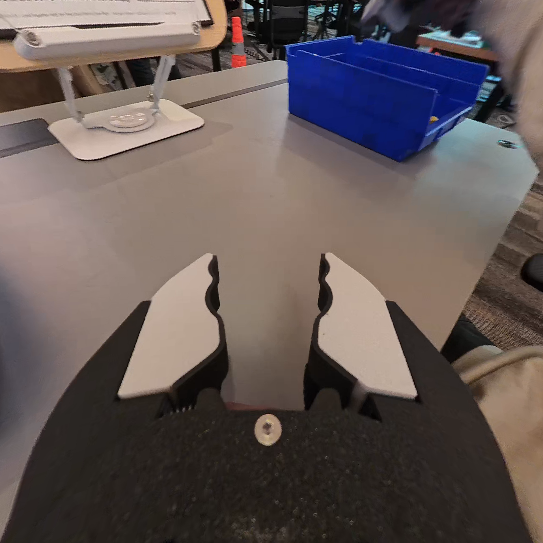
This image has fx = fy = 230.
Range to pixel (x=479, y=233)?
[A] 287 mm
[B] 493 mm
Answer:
A
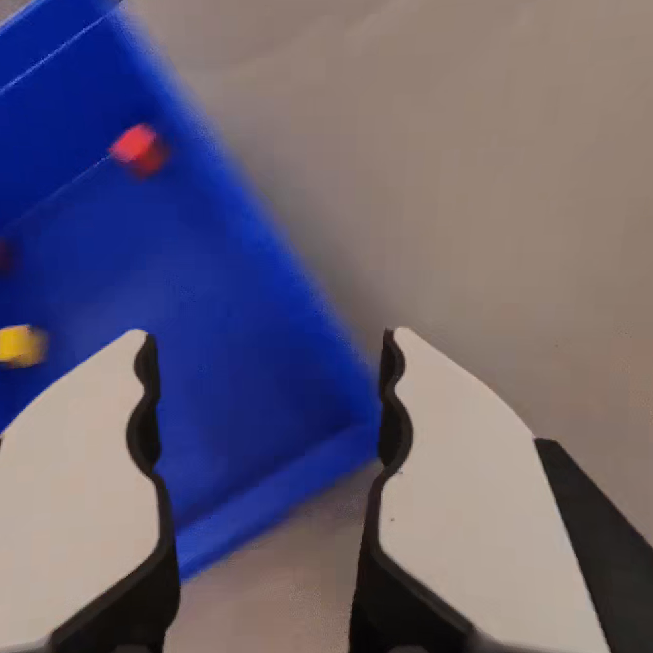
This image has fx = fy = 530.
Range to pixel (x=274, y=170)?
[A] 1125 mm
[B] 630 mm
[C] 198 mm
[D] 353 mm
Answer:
D
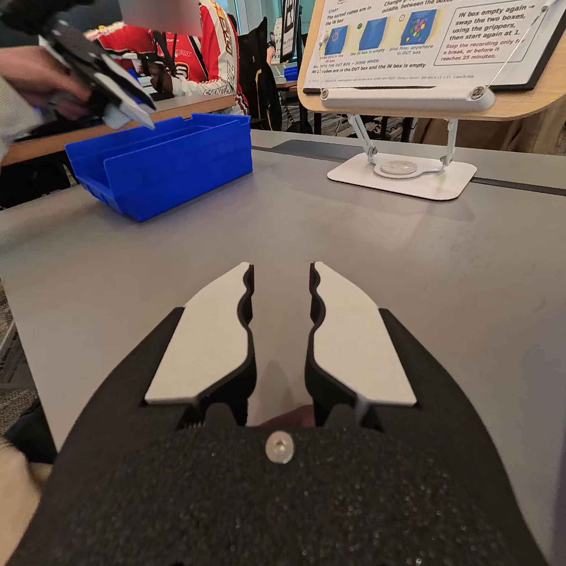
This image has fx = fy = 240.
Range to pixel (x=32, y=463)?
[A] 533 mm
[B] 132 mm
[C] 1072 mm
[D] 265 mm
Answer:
D
